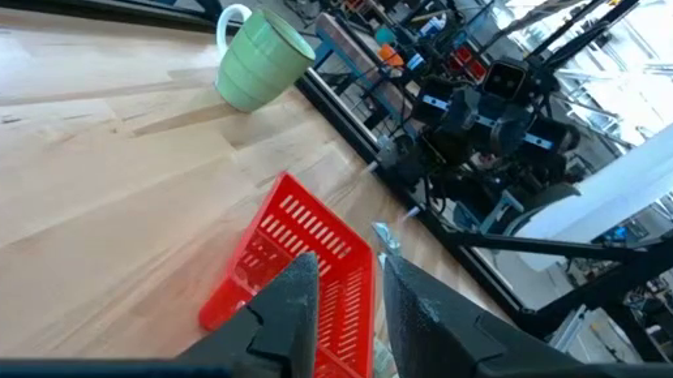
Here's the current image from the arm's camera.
Which one's nearer, the surface at x=634, y=112 or the surface at x=176, y=351?
=> surface at x=176, y=351
Which one's nearer, the surface at x=284, y=11 or the surface at x=204, y=110?
=> surface at x=204, y=110
Which one's nearer, the surface at x=188, y=160 or the surface at x=153, y=303?
=> surface at x=153, y=303
